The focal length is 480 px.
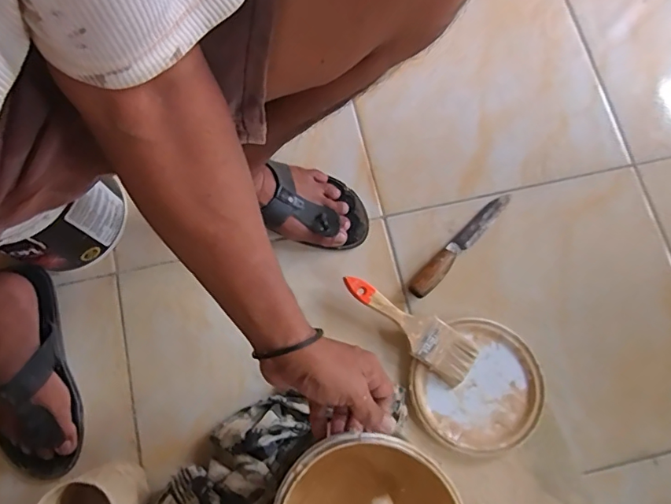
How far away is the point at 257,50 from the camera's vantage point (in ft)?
1.05

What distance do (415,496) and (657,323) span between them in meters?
0.44

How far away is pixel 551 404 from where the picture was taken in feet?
2.17

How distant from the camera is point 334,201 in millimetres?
693

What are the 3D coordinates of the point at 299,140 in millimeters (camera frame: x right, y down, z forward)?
(-57, -173, 736)

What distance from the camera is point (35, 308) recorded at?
1.940 ft

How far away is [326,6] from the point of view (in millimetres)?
304

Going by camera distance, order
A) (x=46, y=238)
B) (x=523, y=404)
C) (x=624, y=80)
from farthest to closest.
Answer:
1. (x=624, y=80)
2. (x=523, y=404)
3. (x=46, y=238)

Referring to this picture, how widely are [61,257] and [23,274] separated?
0.06 metres

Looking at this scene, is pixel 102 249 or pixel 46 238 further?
pixel 102 249

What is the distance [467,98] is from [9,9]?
26.92 inches

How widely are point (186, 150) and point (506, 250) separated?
0.54 meters

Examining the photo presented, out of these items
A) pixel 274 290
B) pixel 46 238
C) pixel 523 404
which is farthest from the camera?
pixel 523 404

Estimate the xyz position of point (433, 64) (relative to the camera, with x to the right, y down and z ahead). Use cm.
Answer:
(15.8, -30.6, 78.2)

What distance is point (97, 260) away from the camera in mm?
671

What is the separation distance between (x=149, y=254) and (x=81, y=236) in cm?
10.4

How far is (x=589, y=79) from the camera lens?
80.3 cm

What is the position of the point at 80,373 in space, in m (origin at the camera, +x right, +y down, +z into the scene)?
(-0.363, 0.173, 0.661)

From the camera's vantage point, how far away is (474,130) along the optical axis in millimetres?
768

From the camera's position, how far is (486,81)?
79.6 cm

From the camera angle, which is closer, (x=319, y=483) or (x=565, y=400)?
(x=319, y=483)

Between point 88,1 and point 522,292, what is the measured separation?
2.099 ft

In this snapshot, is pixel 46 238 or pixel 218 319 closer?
pixel 46 238
